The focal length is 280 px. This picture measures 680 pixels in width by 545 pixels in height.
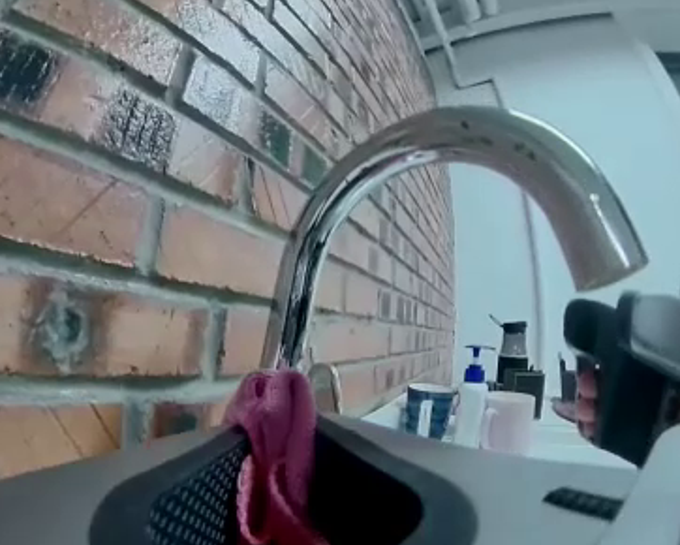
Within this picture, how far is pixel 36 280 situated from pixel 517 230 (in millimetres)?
1664

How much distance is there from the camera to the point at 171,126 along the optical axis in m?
0.153

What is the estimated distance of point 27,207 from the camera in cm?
8.0

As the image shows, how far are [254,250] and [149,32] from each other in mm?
183

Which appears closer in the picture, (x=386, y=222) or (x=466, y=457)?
(x=466, y=457)

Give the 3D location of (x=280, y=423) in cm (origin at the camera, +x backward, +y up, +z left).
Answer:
(-8.8, -5.2, 1.9)

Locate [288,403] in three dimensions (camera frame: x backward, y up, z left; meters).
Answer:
(-0.092, -0.046, 0.017)

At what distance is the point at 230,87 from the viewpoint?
0.199m

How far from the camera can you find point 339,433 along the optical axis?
88mm

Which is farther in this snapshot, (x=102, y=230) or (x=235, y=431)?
(x=102, y=230)

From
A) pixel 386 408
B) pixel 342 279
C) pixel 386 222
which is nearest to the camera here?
pixel 342 279

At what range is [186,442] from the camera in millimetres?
73

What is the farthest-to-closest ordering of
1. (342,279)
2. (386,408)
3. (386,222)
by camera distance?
1. (386,222)
2. (386,408)
3. (342,279)

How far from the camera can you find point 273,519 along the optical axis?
7.5cm

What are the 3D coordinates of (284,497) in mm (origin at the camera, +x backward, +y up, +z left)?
(-79, -76, 15)

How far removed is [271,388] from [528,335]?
147.5cm

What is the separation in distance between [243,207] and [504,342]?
2.918 ft

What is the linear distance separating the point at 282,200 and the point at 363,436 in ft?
0.712

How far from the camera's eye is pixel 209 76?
0.589 ft

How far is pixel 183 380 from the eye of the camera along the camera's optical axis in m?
0.156

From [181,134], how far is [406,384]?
0.628m

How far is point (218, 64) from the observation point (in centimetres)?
18.8
